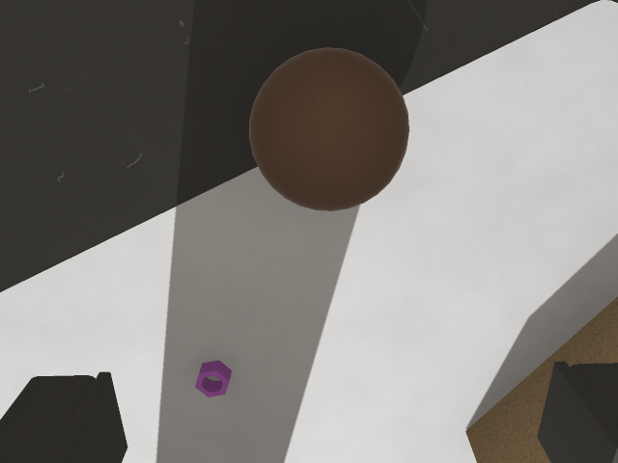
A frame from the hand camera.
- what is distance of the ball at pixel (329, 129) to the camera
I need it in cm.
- 15 cm
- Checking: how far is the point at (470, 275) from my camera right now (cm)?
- 23 cm
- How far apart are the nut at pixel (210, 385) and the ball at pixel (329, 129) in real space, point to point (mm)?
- 166 mm
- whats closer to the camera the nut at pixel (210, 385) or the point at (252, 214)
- The point at (252, 214)
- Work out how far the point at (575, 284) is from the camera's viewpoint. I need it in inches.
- 9 in
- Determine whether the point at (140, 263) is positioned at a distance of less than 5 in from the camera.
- No
